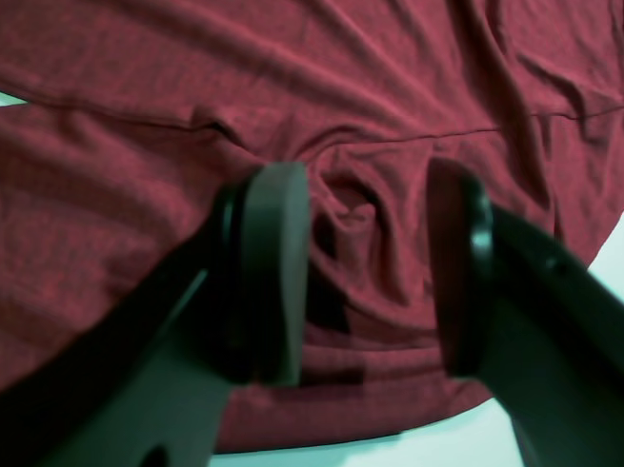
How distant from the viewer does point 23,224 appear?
7.42 inches

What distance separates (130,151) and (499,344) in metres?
0.165

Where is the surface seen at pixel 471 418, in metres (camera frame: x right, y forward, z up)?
(0.073, 0.234, -0.084)

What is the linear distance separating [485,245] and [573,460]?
0.108 feet

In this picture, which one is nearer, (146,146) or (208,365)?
(208,365)

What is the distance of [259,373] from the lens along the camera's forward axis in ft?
0.305

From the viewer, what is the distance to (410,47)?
272 mm

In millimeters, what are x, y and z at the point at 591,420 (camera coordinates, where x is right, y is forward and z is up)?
(34, 62, -23)

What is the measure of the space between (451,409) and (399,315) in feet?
0.161

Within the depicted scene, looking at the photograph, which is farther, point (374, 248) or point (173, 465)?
point (374, 248)

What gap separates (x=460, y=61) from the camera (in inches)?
11.11

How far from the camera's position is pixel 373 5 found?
0.270 m

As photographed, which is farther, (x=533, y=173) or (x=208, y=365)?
(x=533, y=173)

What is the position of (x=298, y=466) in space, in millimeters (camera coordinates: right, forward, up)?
(-4, 201, -88)

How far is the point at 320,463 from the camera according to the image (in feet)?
0.672

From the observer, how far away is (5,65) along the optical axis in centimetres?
19.7

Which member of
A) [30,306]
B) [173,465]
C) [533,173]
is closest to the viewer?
[173,465]

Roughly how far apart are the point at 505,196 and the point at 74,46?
0.690ft

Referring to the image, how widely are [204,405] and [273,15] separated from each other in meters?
0.205

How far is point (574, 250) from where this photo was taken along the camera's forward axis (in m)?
0.280

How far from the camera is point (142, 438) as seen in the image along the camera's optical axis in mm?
67

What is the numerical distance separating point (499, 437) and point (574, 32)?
0.260 metres

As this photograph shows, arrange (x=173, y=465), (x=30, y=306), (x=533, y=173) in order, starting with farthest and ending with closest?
(x=533, y=173)
(x=30, y=306)
(x=173, y=465)
